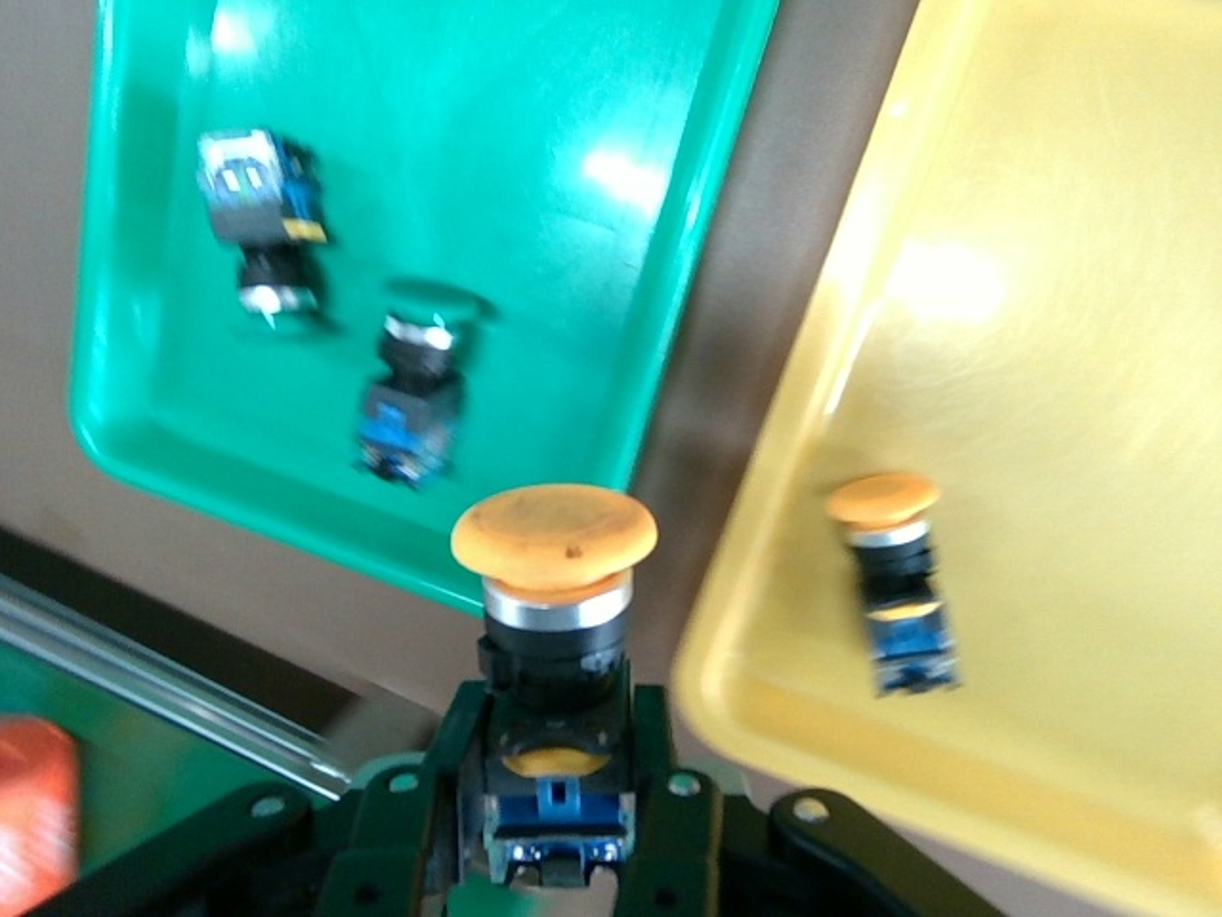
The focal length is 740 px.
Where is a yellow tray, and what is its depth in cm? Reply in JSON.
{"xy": [1012, 335], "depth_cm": 26.9}
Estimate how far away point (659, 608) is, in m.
0.324
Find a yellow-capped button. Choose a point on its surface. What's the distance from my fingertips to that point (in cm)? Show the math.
Where the fingertips would meet: at (567, 730), depth ~ 16.4 cm
Yellow-capped button: at (548, 535), depth ~ 13.8 cm
Forward = object depth - fingertip depth = 13.8 - 16.4 = -2.6 cm
Right of the fingertips ~ -0.2 cm
Down from the fingertips ~ -4.6 cm
Distance = sqrt(forward**2 + right**2 + down**2) = sqrt((-2.6)**2 + (-0.2)**2 + (-4.6)**2) = 5.3 cm
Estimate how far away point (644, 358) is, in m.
0.281
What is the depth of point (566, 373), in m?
0.306
